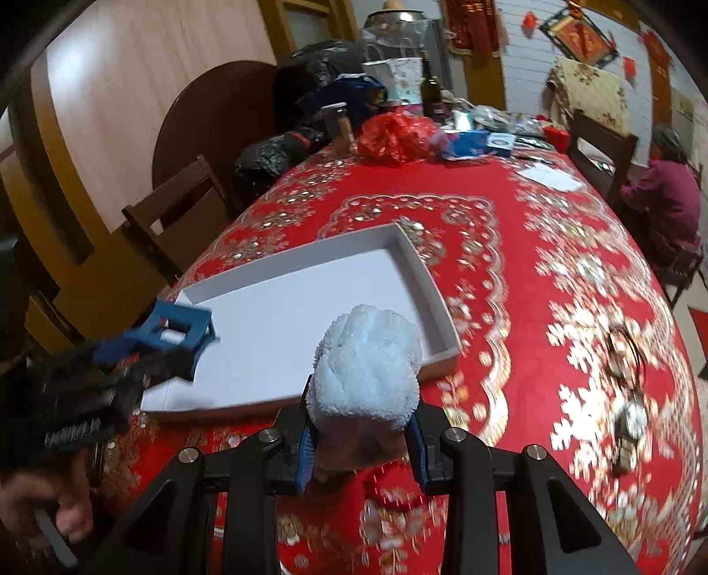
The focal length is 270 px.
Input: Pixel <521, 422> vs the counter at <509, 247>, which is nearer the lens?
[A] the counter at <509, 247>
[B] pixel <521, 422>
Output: B
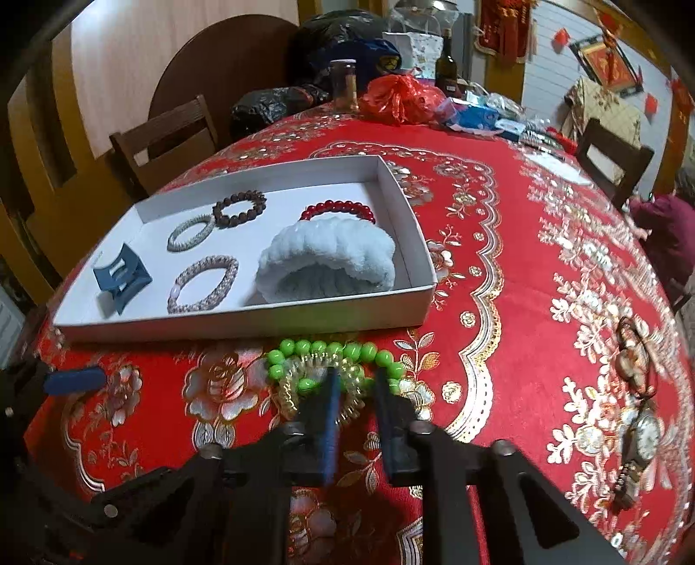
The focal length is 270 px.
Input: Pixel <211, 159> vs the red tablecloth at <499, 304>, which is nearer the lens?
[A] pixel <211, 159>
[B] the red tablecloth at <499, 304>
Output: B
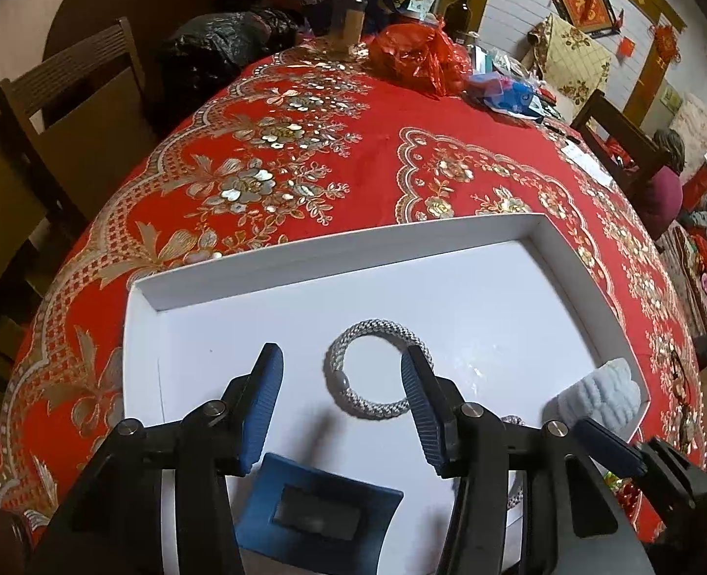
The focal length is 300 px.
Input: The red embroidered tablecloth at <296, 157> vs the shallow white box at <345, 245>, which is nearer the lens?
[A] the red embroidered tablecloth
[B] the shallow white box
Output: B
